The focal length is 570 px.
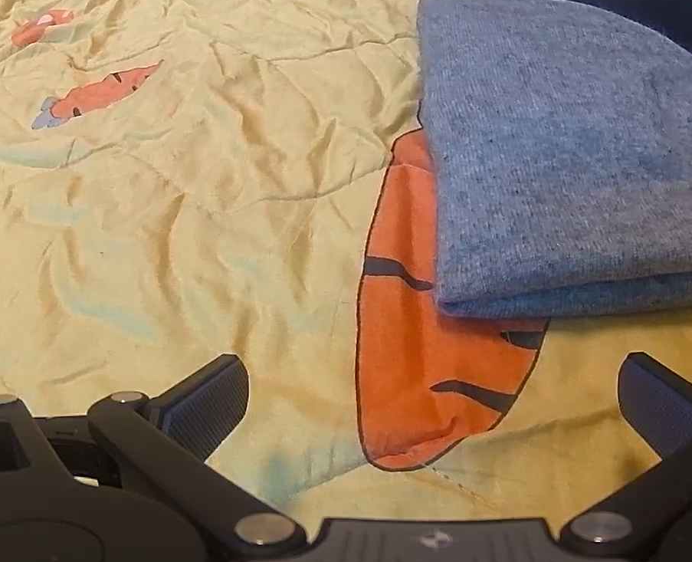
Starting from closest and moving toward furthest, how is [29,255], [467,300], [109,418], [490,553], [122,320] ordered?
[490,553] → [109,418] → [467,300] → [122,320] → [29,255]

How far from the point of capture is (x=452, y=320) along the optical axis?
0.203 metres

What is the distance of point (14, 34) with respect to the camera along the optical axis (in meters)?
0.433

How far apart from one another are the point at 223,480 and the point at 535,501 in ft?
0.371

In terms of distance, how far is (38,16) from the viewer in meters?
0.457

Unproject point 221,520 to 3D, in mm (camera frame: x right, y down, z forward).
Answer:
(-17, 30, 67)

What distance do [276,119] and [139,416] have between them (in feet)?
0.764

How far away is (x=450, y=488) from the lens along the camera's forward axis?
162mm

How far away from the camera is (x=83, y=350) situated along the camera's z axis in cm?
20.8

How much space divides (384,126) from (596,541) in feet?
0.826

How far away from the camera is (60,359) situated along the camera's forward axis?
20.5 centimetres

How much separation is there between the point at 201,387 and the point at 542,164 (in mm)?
153

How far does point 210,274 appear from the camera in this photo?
0.229m

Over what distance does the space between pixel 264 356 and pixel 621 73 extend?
19.9 centimetres

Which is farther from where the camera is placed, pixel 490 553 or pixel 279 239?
pixel 279 239

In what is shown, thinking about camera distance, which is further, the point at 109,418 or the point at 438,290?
the point at 438,290

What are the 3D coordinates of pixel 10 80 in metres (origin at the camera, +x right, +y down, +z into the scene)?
(-0.270, -0.145, 0.374)

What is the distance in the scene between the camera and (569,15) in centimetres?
28.1

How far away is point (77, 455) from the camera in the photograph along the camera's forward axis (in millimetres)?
92

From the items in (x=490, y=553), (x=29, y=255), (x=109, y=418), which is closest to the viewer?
(x=490, y=553)

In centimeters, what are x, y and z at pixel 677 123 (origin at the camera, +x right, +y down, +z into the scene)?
(15.0, -7.0, 22.2)

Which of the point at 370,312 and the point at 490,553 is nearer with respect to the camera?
the point at 490,553

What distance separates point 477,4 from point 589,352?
0.214 m
